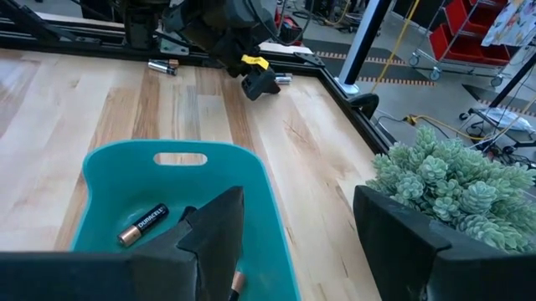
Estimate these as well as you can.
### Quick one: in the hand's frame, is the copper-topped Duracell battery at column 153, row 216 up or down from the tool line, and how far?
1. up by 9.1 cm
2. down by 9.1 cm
2.

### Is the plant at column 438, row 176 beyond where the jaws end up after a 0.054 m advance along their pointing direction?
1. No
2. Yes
2.

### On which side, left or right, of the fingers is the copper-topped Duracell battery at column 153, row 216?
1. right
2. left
2.

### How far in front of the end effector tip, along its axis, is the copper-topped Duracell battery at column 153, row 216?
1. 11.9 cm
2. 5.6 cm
1.

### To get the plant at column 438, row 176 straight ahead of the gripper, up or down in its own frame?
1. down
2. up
1.

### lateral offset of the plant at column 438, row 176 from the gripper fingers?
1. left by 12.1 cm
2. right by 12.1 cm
2.

